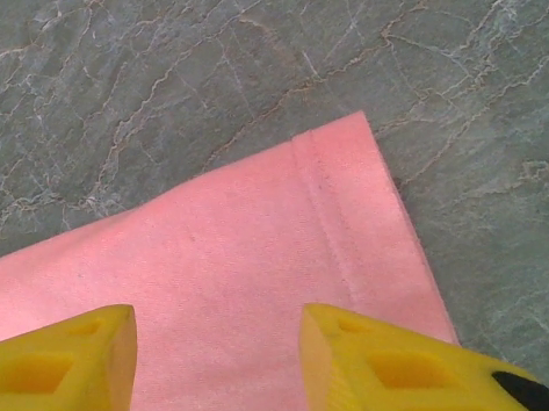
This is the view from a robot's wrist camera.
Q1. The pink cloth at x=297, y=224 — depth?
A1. 14.7 cm

